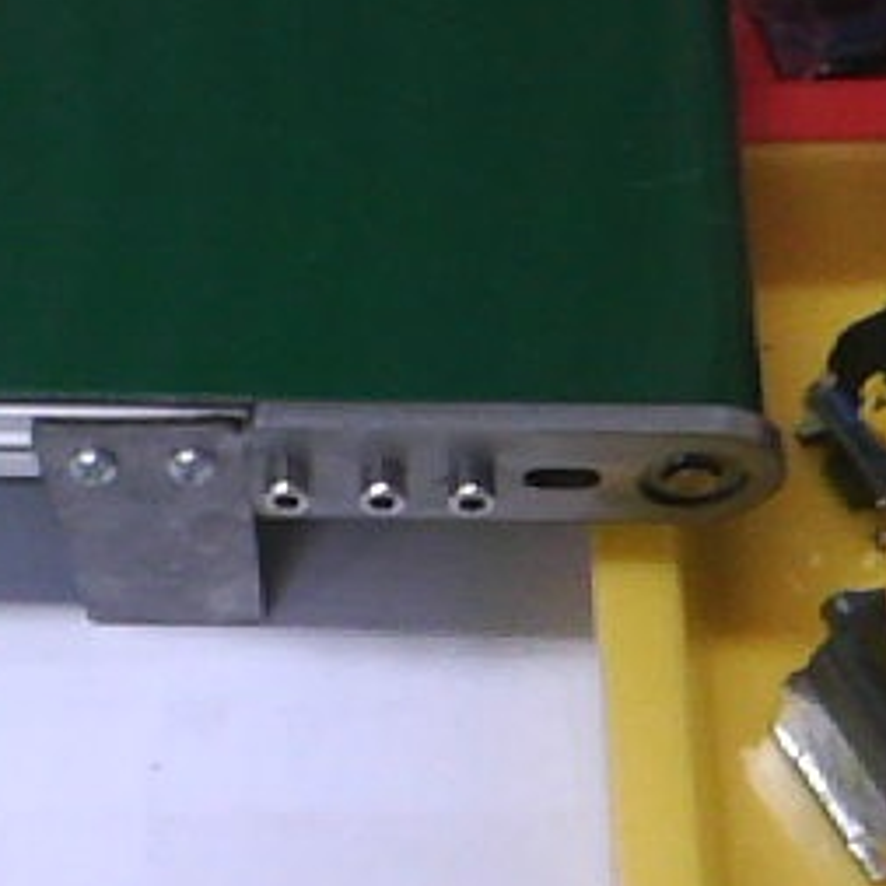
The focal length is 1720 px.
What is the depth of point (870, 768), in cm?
27.8
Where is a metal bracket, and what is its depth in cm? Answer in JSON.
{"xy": [148, 495], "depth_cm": 28.1}
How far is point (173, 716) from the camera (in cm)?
31.8
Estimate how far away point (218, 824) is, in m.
0.309
